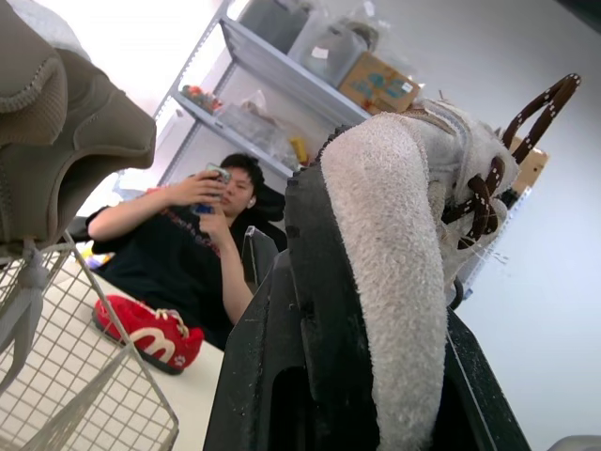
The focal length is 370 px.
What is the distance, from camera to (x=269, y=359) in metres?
0.061

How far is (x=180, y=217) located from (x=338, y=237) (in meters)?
1.137

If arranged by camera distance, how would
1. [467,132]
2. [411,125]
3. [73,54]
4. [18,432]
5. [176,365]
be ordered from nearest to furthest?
[411,125] < [467,132] < [73,54] < [18,432] < [176,365]

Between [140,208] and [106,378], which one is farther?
[140,208]

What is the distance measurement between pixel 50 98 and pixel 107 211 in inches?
42.08

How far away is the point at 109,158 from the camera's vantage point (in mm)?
227

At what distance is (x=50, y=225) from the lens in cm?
19.7

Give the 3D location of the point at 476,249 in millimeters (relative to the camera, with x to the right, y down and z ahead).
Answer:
(50, 8, 106)

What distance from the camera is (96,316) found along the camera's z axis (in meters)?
0.519

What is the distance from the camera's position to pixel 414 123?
0.076 meters

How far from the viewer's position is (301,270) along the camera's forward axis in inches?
2.51

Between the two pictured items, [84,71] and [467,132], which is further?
[84,71]

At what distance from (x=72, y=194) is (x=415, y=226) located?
233 millimetres

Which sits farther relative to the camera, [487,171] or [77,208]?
[77,208]

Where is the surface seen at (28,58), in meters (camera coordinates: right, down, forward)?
(-0.088, -0.053, 0.119)

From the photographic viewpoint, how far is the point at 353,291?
0.203 ft

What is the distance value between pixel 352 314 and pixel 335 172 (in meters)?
0.024

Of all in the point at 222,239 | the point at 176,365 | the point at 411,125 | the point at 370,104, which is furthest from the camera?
the point at 370,104

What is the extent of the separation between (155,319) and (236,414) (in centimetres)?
53.6

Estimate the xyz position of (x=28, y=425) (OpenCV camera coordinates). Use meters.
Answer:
(-0.214, 0.159, 0.289)

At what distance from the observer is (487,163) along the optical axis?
107mm

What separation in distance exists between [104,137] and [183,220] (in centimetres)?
97.2

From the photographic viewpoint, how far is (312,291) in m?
0.062
